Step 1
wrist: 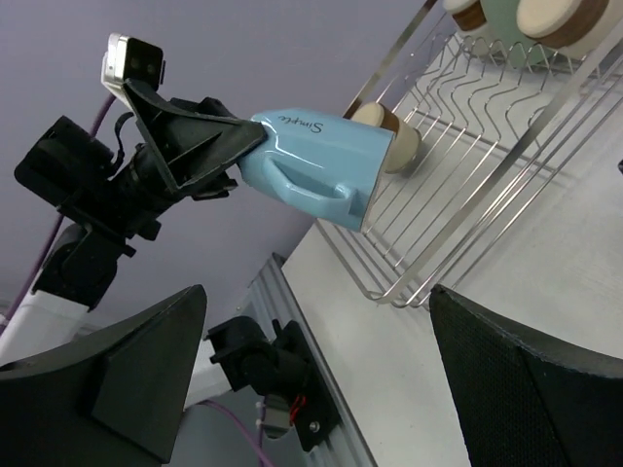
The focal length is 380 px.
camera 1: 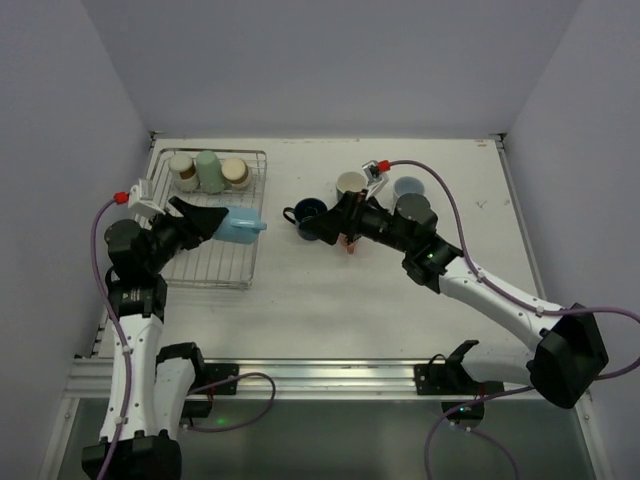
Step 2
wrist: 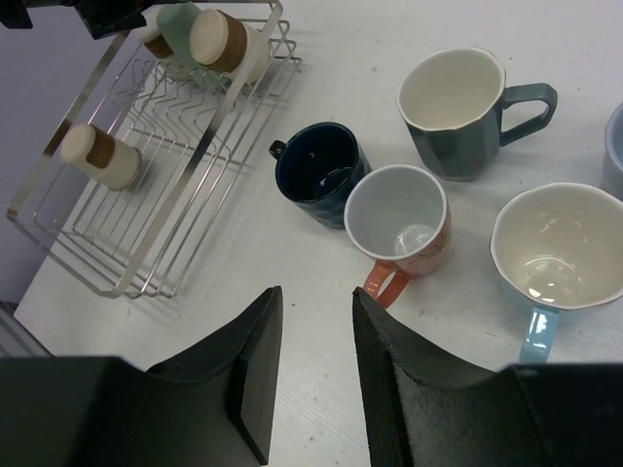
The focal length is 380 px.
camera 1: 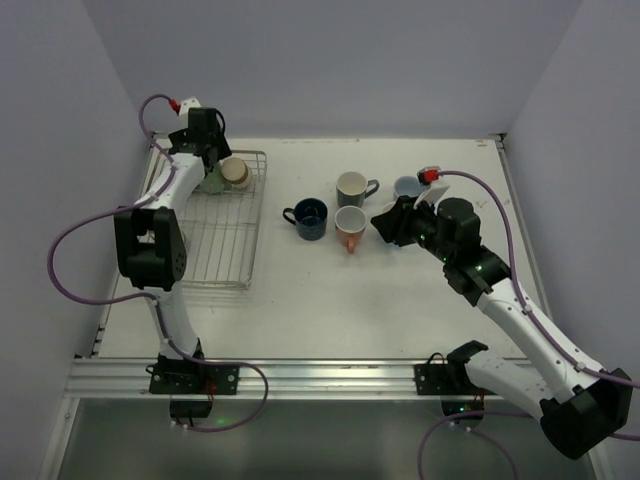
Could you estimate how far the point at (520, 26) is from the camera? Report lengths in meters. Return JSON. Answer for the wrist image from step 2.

{"result_m": 0.423}

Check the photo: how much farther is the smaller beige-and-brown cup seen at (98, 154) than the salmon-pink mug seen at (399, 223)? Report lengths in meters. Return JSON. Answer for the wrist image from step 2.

{"result_m": 0.153}

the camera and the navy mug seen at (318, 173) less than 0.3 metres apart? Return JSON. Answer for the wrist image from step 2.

{"result": false}

